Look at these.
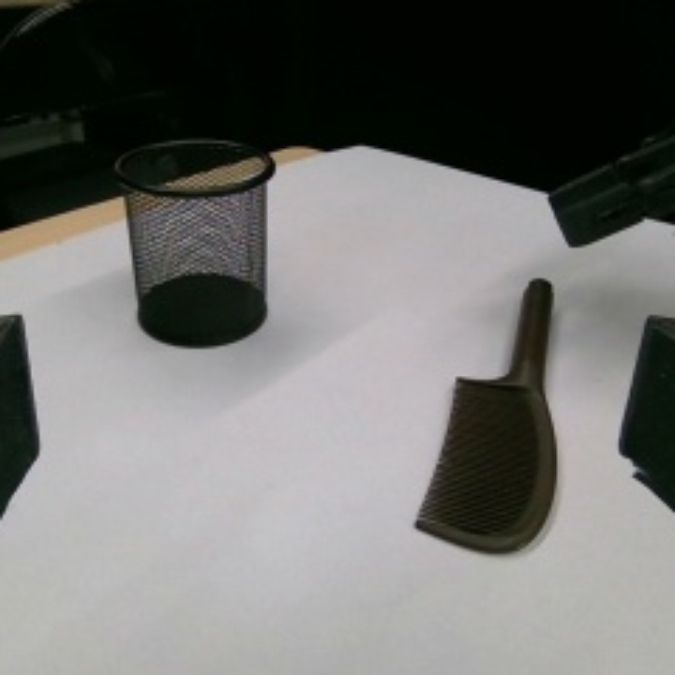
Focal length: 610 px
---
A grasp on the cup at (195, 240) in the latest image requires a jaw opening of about 76 mm.
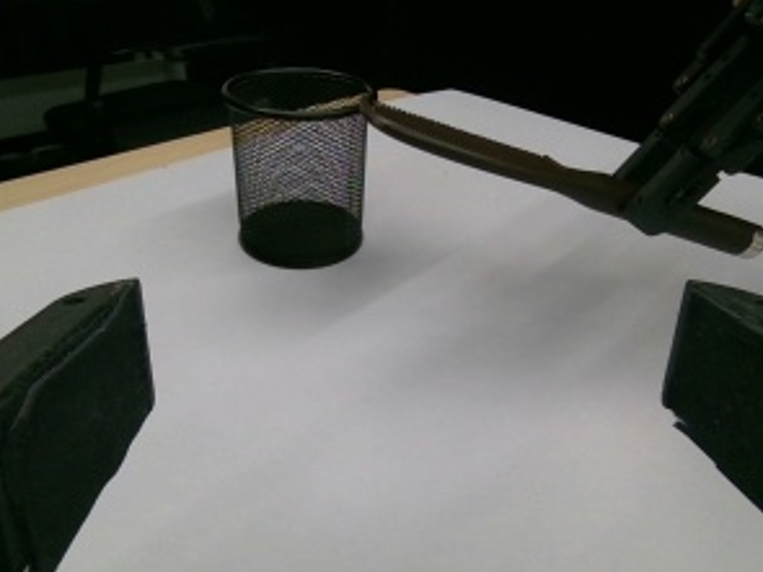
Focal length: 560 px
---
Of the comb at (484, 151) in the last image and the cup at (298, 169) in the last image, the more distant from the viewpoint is the cup.
